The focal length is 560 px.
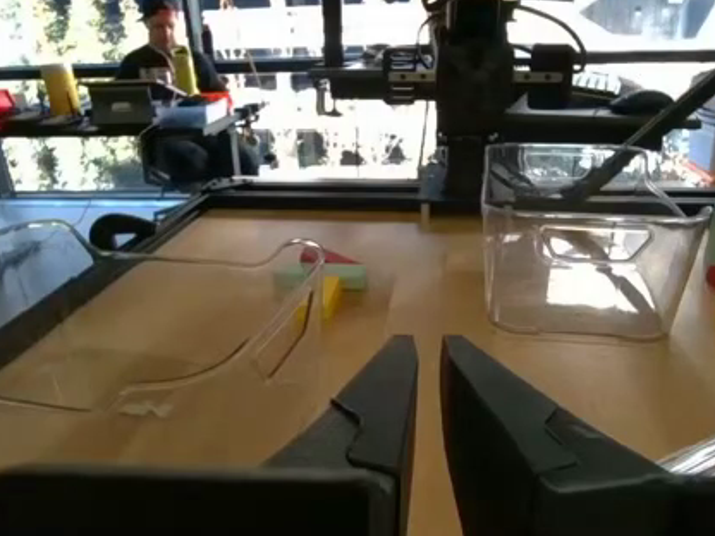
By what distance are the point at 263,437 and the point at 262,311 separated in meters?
0.18

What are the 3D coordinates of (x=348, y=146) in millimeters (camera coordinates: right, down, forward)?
(-55, -715, 3277)

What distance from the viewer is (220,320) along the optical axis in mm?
509

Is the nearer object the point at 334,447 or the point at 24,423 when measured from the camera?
the point at 334,447

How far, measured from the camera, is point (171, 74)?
2.30 m

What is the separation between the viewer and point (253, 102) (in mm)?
2558

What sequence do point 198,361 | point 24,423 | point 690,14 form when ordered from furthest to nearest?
1. point 690,14
2. point 198,361
3. point 24,423

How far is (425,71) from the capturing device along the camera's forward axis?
1.887 ft

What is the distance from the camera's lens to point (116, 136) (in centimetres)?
208.2

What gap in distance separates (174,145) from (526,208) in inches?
72.91

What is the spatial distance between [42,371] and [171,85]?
2.06 m

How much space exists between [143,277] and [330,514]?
613 mm

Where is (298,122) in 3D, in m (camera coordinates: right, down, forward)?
(-0.349, -0.858, 3.284)

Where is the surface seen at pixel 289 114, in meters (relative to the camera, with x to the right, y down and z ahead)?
(-0.399, -0.907, 3.280)

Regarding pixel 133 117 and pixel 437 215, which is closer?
pixel 437 215

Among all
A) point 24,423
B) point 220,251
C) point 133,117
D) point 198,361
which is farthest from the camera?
point 133,117

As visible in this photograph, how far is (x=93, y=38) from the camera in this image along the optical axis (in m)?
3.29

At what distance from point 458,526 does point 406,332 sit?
208 mm

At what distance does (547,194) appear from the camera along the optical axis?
0.74 meters

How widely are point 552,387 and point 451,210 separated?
392 millimetres

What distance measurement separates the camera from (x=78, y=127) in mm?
2068

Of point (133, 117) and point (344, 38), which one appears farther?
point (133, 117)

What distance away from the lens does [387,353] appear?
9.3 centimetres
